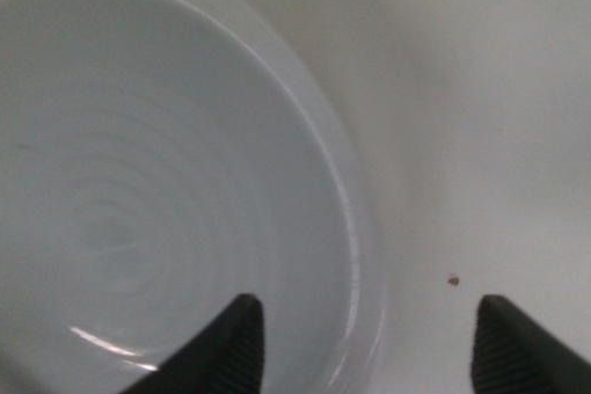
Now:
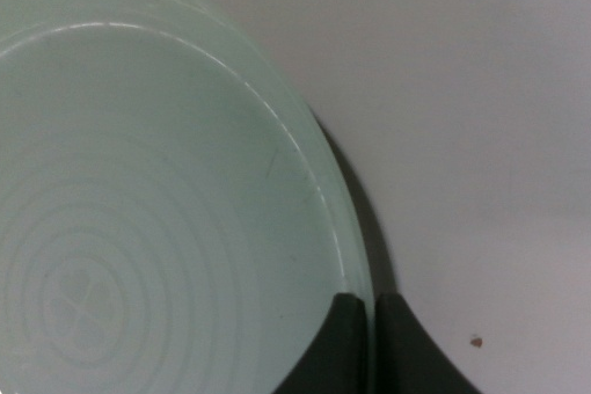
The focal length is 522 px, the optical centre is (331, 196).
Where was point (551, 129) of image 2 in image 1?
[546, 73]
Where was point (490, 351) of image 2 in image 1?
[466, 290]
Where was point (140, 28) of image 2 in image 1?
out of view
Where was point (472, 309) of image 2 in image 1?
[453, 248]
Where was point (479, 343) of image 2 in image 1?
[456, 282]
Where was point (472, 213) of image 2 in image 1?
[459, 157]
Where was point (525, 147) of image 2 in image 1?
[518, 91]
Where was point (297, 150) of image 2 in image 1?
[283, 87]
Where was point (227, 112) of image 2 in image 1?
[208, 44]
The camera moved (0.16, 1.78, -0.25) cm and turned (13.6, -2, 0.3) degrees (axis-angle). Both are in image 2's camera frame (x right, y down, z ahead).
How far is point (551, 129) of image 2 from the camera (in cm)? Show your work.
Same point in image 1: (546, 73)
Lens distortion: small
Without the rotation = (546, 73) rotated by (-13.6, 2, -0.3) degrees = (561, 197)
Shift in y = 197 - 129 = 68 px
Pixels from centre = 197 - 196 = 1 px
Depth = (focal length * move down - pixels from centre * move ahead) / shift = (522 * 1.78 - 1 * (-0.25)) / 68 = (929.16 - (-0.25)) / 68 = 929.41 / 68 = 13.7 cm
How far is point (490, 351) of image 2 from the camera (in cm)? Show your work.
Same point in image 1: (466, 290)
Lens distortion: small
Without the rotation = (466, 290) rotated by (-13.6, 2, -0.3) degrees = (498, 427)
Shift in y = 427 - 351 = 76 px
Pixels from centre = 427 - 196 = 231 px
Depth = (focal length * move down - pixels from centre * move ahead) / shift = (522 * 1.78 - 231 * (-0.25)) / 76 = (929.16 - (-57.75)) / 76 = 986.91 / 76 = 13.0 cm
